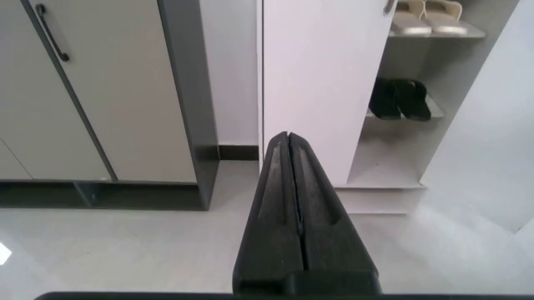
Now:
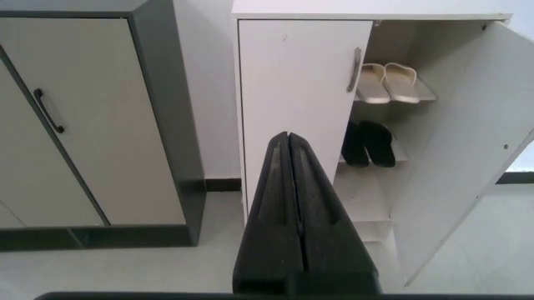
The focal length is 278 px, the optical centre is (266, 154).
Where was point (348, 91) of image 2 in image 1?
[385, 12]
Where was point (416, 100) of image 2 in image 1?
[465, 31]
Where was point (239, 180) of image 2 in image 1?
[256, 147]
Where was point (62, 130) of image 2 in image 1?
[67, 58]
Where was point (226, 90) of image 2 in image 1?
[244, 39]
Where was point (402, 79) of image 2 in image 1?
[444, 17]
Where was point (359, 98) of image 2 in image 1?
[394, 33]
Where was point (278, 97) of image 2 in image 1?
[304, 18]
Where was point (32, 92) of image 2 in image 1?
[35, 7]
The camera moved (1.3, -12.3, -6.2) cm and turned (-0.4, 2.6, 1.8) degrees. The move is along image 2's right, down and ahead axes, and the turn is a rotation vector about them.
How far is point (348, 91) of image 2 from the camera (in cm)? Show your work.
In image 1: (385, 12)
Lens distortion: small
Corrected for the turn = (385, 12) rotated by (0.4, -2.6, -1.8) degrees = (366, 9)
Parallax in y = 9 - 91 = -82 px
Pixels from centre = 9 - 154 = -145 px
Depth = (focal length · move down - pixels from centre · move ahead) / parallax = (278 · (-12.3) - (-145) · (-6.2)) / (-82) = (-3419.4 - 899) / (-82) = -4318.4 / (-82) = 52.7 cm
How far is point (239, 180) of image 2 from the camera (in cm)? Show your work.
In image 1: (256, 147)
Lens distortion: small
Corrected for the turn = (256, 147) rotated by (0.4, -2.6, -1.8) degrees = (243, 146)
Parallax in y = 146 - 180 = -34 px
Pixels from centre = 146 - 154 = -8 px
Depth = (focal length · move down - pixels from centre · move ahead) / parallax = (278 · (-12.3) - (-8) · (-6.2)) / (-34) = (-3419.4 - 49.6) / (-34) = -3469 / (-34) = 102.0 cm
